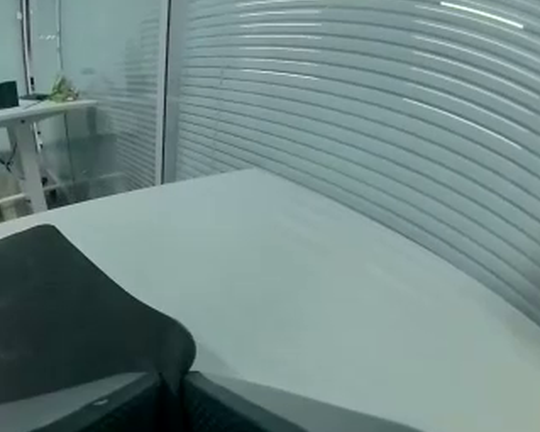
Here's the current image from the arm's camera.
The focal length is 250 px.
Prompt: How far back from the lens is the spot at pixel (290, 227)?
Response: I'd say 0.334m.

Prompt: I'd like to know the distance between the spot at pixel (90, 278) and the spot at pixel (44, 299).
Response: Somewhere around 0.037m.

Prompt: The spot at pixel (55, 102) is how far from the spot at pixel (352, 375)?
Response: Roughly 1.315m in a straight line.

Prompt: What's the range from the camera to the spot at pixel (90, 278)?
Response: Maybe 0.149m.

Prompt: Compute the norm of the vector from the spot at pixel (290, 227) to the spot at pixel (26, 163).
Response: It comes to 1.192m.

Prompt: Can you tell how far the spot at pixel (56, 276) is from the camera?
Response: Somewhere near 0.133m.

